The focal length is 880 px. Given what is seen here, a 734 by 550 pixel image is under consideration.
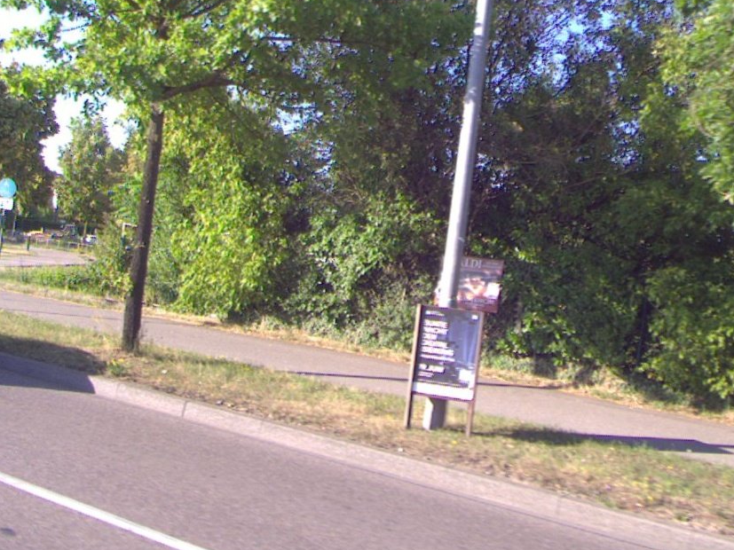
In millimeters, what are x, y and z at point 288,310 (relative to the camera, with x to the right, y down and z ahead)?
(-1433, 631, 16279)

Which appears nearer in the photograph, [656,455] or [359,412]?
[656,455]

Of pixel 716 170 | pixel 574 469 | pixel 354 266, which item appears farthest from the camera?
pixel 354 266

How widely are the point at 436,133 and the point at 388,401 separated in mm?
6510

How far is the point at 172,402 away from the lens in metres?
9.01

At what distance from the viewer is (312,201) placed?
63.6 ft

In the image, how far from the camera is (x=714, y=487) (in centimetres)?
771

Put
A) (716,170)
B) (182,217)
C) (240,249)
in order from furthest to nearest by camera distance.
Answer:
(182,217), (240,249), (716,170)

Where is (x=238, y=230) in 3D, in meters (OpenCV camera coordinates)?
(-2.56, -0.87, 17.57)

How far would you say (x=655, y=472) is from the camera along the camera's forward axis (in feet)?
26.6

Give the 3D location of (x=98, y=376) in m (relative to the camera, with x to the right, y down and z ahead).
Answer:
(-2.96, 1.09, 9.76)

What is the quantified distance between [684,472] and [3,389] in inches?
271

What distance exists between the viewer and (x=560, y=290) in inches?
539

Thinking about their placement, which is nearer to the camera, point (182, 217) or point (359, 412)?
point (359, 412)

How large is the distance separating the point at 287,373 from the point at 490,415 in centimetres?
302

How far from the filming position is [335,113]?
1318 centimetres

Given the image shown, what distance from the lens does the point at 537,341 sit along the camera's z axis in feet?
45.2

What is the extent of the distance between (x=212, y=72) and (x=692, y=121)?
5926mm

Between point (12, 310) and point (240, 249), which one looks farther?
point (240, 249)

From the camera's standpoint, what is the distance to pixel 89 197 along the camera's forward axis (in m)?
55.8

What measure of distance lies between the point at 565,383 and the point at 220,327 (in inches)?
269

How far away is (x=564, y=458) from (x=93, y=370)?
533cm

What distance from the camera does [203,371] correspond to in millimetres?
11128
